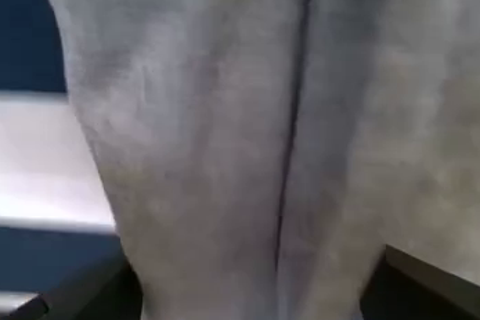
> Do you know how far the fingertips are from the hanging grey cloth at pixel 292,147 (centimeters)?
The separation between the fingertips and the hanging grey cloth at pixel 292,147 measures 3.0 cm.
